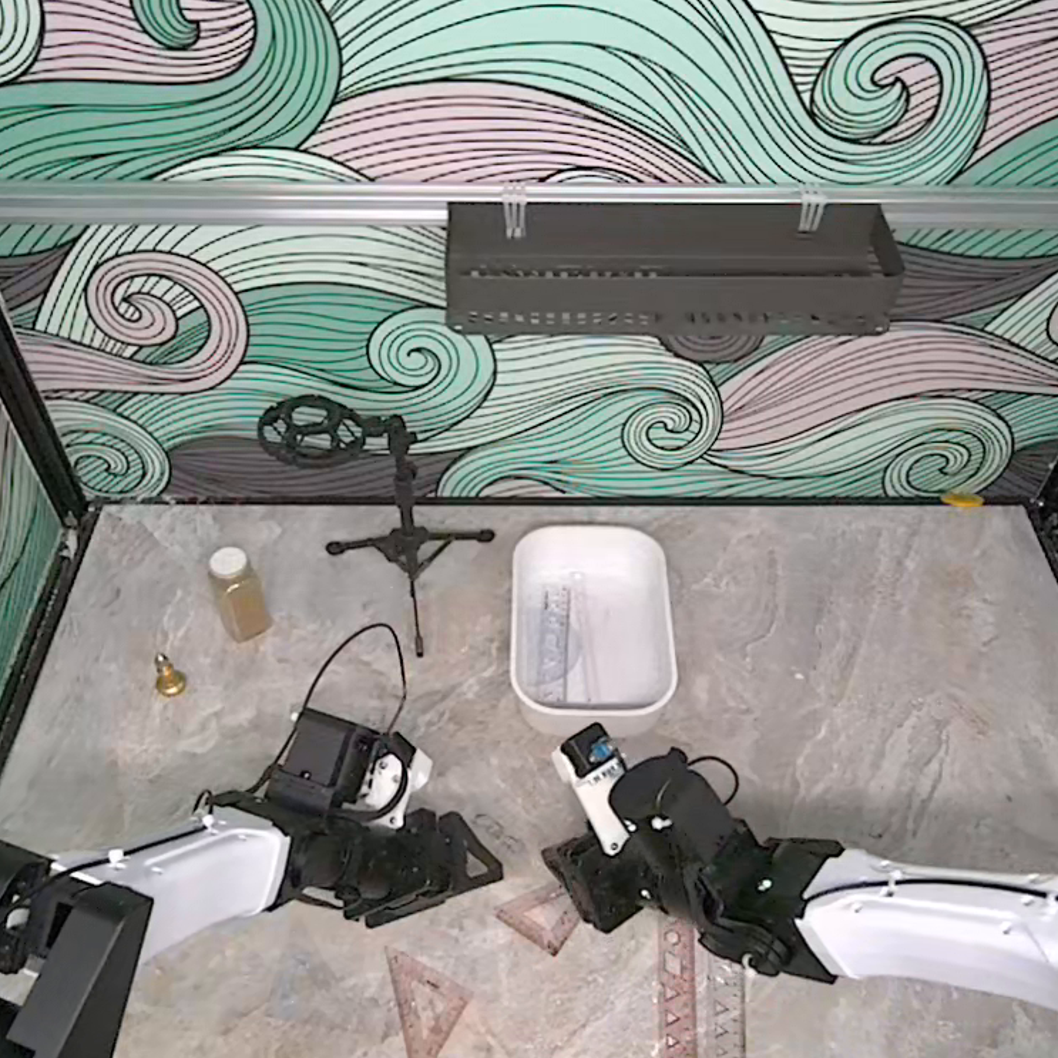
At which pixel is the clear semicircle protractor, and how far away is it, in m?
(557, 637), 1.107 m
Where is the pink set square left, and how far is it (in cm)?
(430, 1008), 85.6 cm
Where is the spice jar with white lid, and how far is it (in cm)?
(245, 615), 108.7 cm
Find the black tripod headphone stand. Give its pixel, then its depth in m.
(318, 432), 0.973 m
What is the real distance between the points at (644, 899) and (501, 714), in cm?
32.9
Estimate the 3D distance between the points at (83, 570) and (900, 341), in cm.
93.4
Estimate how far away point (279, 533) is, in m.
1.207
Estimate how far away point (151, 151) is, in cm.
96.0
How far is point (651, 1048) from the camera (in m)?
0.841
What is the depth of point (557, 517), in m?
1.231
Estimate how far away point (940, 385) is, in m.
1.162
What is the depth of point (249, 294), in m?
1.066
